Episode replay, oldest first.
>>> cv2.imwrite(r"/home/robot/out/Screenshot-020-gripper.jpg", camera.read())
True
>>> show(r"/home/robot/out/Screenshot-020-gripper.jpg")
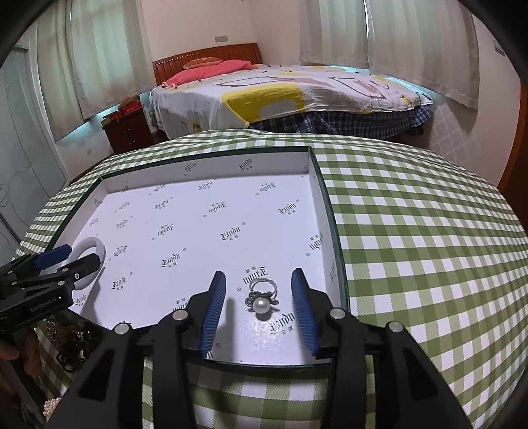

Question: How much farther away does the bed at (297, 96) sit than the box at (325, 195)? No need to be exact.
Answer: 282 mm

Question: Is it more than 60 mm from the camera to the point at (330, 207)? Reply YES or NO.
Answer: YES

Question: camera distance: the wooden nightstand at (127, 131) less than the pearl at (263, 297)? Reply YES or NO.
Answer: NO

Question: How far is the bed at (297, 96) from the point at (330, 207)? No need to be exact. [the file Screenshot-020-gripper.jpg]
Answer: 438 mm

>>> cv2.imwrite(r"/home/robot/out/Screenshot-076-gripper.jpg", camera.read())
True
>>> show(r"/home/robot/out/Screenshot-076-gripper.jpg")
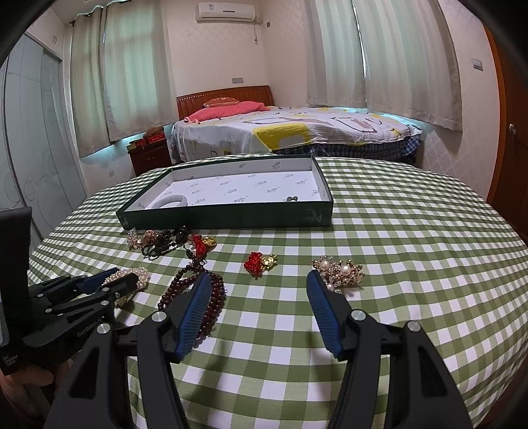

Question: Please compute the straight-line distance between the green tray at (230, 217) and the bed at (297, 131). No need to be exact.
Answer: 537 mm

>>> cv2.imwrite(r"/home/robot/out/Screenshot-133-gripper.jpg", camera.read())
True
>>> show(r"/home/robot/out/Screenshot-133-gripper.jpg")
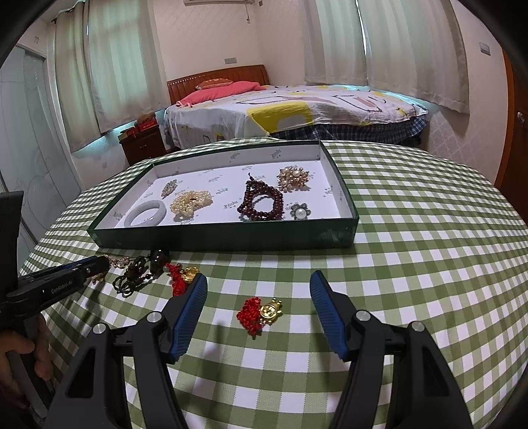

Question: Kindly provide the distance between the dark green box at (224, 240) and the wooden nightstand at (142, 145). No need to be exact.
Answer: 2155 mm

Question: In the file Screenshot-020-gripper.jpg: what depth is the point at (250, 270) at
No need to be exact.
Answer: 153 mm

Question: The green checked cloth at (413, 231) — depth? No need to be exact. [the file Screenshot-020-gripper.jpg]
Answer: 157 mm

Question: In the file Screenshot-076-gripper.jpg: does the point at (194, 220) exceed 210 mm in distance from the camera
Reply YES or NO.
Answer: YES

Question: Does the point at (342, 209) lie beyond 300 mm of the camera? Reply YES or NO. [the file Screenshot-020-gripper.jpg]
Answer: NO

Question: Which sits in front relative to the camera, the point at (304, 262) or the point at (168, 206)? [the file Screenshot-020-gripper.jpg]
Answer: The point at (304, 262)

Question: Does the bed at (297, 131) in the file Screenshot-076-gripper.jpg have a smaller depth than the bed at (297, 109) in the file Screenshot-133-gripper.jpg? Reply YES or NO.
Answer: NO

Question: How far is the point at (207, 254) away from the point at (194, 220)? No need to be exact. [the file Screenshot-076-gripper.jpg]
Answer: 60 mm

